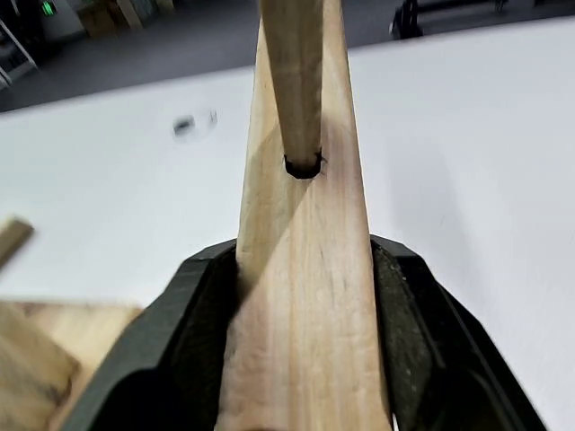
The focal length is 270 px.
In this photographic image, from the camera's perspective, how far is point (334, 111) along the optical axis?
102 mm

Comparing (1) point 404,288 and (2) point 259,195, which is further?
(2) point 259,195

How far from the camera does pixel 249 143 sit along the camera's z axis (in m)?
0.102

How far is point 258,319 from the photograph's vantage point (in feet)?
0.249

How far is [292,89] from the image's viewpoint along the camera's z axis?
62mm

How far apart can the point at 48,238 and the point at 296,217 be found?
30.2cm

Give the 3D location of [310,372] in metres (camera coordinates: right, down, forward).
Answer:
(0.004, 0.036, 0.069)

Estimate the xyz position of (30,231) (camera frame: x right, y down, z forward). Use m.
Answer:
(-0.269, 0.003, 0.279)

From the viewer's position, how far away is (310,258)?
0.081 meters

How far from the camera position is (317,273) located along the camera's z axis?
79 mm

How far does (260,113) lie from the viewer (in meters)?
0.107

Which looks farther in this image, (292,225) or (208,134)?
(208,134)

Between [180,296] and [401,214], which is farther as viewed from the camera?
[401,214]

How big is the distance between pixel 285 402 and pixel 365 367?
0.022 m

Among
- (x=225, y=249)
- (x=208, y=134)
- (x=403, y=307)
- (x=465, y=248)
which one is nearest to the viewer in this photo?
(x=403, y=307)

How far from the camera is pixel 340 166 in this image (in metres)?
0.092

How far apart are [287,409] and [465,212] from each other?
0.170 metres

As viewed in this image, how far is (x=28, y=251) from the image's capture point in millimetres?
264

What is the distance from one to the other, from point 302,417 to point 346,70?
124 millimetres

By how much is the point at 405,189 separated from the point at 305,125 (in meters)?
0.152

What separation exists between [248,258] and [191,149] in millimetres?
257

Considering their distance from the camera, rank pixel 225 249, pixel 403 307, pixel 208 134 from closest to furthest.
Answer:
pixel 403 307 < pixel 225 249 < pixel 208 134

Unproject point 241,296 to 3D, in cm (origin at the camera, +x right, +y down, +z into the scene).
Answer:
(-1.5, 2.0, 7.9)
